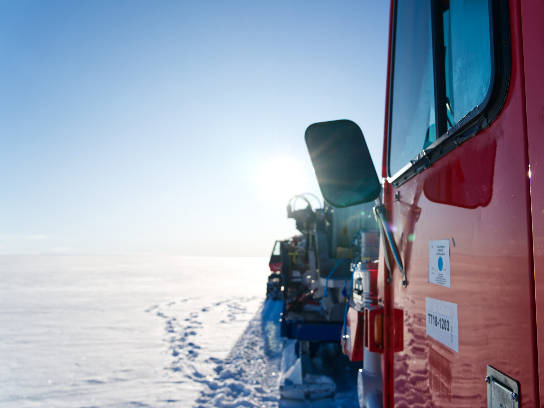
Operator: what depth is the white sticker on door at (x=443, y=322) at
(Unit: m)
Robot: 0.94
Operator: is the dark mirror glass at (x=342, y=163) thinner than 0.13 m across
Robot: No.
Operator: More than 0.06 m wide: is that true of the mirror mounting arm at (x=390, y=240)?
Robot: No.
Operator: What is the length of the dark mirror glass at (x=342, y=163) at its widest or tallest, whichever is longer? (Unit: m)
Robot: 0.27
